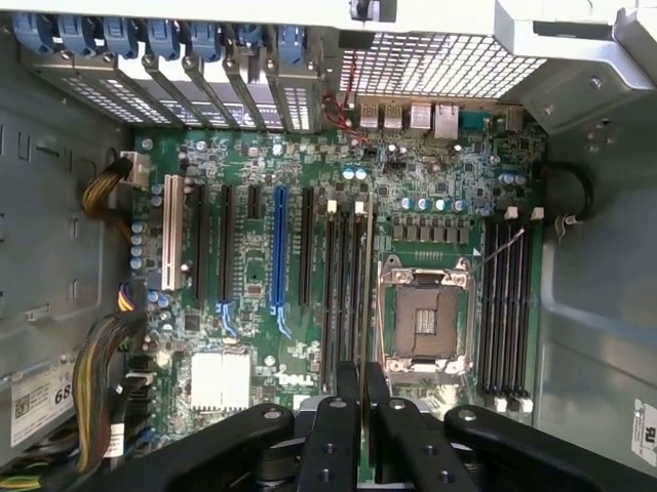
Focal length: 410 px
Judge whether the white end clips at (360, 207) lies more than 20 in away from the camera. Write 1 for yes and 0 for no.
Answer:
0
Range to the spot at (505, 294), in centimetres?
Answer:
32 cm
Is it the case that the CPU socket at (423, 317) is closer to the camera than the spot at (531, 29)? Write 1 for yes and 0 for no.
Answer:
0
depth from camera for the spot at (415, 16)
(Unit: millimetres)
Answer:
164 mm
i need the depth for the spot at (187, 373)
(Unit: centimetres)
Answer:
32 cm
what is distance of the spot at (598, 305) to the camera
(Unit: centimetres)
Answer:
26 cm
